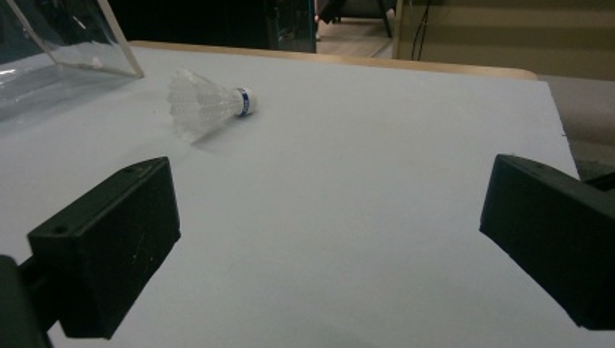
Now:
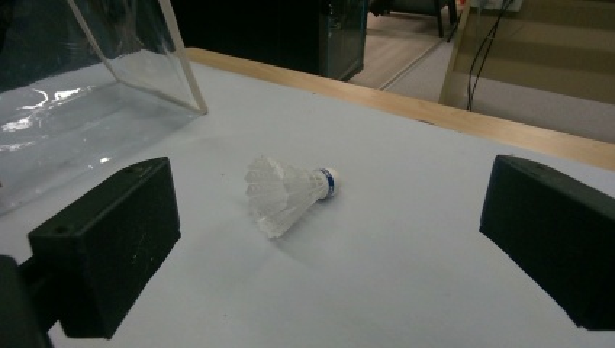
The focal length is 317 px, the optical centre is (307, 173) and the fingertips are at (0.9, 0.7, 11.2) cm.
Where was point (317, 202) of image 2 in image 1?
[235, 117]
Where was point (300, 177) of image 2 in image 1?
[218, 94]
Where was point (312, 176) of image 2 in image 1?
[229, 94]
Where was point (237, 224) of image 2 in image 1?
[163, 139]
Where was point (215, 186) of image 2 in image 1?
[146, 120]
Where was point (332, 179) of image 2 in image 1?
[248, 96]
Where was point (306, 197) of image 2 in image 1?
[223, 111]
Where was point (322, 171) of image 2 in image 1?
[239, 90]
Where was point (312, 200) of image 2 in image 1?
[228, 113]
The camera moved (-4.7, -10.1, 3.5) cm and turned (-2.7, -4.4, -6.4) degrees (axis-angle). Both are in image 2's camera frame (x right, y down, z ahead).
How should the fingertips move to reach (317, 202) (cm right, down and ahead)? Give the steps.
Same point in image 1: (235, 117)
Lens distortion: small
Corrected for the turn = (235, 117) rotated by (2.7, 4.4, 6.4) degrees = (267, 96)
Shift in y = 96 - 202 = -106 px
Pixels from centre = 96 - 173 = -77 px
Depth = (focal length · move down - pixels from centre · move ahead) / shift = (317 · (-10.1) - (-77) · 3.5) / (-106) = (-3201.7 - (-269.5)) / (-106) = -2932.2 / (-106) = 27.7 cm
Right of the camera = (x - centre x) · depth / focal length = (317 - 307) · 27.7 / 317 = 0.9 cm
Down from the camera = (y - centre y) · depth / focal length = (202 - 173) · 27.7 / 317 = 2.5 cm
Offset = (right, down, depth) - fingertips = (0.9, 2.5, 27.7) - (0.9, 0.7, 11.2) = (0.0, 1.8, 16.5) cm
Would closing now pinch that exact spot? no
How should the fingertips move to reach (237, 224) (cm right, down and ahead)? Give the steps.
Same point in image 1: (163, 139)
Lens distortion: small
Corrected for the turn = (163, 139) rotated by (2.7, 4.4, 6.4) degrees = (196, 111)
Shift in y = 111 - 224 = -113 px
Pixels from centre = 111 - 173 = -62 px
Depth = (focal length · move down - pixels from centre · move ahead) / shift = (317 · (-10.1) - (-62) · 3.5) / (-113) = (-3201.7 - (-217)) / (-113) = -2984.7 / (-113) = 26.4 cm
Right of the camera = (x - centre x) · depth / focal length = (237 - 307) · 26.4 / 317 = -5.8 cm
Down from the camera = (y - centre y) · depth / focal length = (224 - 173) · 26.4 / 317 = 4.2 cm
Offset = (right, down, depth) - fingertips = (-5.8, 4.2, 26.4) - (0.9, 0.7, 11.2) = (-6.7, 3.5, 15.2) cm
Would closing now pinch that exact spot? no
